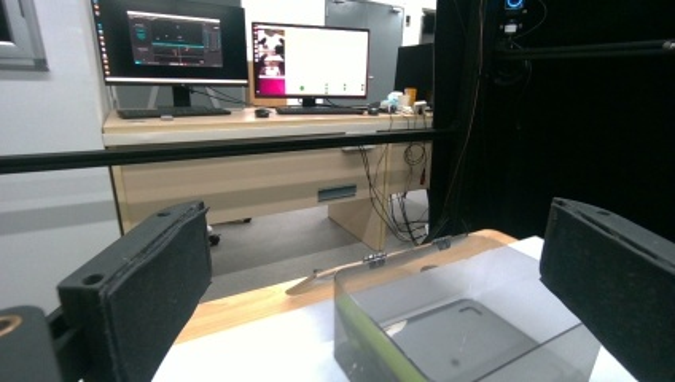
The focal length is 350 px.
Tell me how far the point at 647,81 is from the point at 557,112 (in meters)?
0.287

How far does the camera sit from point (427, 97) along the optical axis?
1.958 meters

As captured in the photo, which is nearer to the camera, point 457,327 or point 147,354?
point 147,354

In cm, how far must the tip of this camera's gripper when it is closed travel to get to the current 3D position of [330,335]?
33.8

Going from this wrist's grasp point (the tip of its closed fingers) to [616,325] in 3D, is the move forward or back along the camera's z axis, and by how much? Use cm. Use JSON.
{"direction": "back", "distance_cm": 4.2}

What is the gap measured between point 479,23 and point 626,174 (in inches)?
29.41

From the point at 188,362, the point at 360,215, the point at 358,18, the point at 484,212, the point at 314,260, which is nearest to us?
the point at 188,362

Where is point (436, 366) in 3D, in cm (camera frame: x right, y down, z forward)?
(10.5, 18.8, 36.5)

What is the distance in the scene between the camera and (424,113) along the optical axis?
69.43 inches

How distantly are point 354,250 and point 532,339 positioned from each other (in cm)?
154.1

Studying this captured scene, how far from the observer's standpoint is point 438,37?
4.462 ft

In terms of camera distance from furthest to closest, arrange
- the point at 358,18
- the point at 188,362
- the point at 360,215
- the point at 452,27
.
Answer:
the point at 358,18 > the point at 360,215 > the point at 452,27 > the point at 188,362

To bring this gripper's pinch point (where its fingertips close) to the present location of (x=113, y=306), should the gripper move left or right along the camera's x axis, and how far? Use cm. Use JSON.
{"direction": "left", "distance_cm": 4.6}

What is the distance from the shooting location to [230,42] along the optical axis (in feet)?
5.295

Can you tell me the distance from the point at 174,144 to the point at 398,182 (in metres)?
1.118

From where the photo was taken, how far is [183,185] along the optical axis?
1332mm

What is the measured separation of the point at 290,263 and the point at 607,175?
1395 mm

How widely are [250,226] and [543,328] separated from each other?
6.509 ft

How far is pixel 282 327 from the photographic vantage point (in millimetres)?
419

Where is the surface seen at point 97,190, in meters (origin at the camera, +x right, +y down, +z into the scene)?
(-0.824, -0.001, 1.173)

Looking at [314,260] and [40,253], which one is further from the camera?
[314,260]

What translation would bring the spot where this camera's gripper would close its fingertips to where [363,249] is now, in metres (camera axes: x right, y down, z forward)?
(0.132, 0.322, 1.835)

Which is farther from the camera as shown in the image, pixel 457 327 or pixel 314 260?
pixel 314 260

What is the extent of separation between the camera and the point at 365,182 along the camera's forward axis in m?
1.723

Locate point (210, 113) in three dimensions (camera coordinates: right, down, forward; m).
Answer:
(-0.560, -0.337, 1.511)

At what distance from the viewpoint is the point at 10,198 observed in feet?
3.508

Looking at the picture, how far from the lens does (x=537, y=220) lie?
4.873 ft
